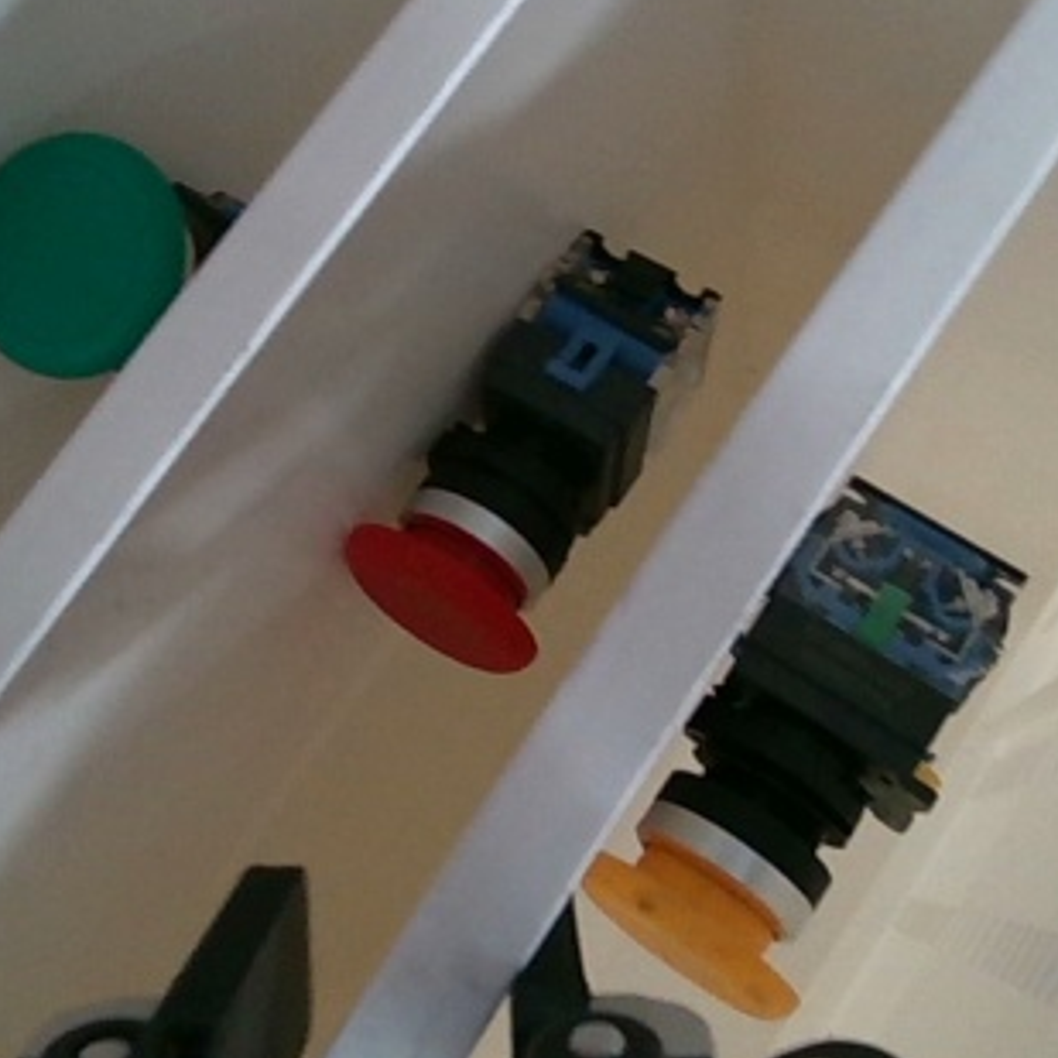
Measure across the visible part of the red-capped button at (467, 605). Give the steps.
Actual span ≈ 3.9 cm
Opposite edges: (359, 525), (535, 656)
Span in pixels = √((535 − 359)² + (656 − 525)²) = 219 px
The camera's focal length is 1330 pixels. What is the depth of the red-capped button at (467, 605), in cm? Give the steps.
Depth = focal length × actual span / span in pixels = 1330 × 3.9 / 219 = 23.7 cm
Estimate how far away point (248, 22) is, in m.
0.238
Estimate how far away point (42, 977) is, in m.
0.210
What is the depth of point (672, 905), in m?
0.200
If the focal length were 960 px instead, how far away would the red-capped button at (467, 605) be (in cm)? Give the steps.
Depth = focal length × actual span / span in pixels = 960 × 3.9 / 219 = 17.1 cm
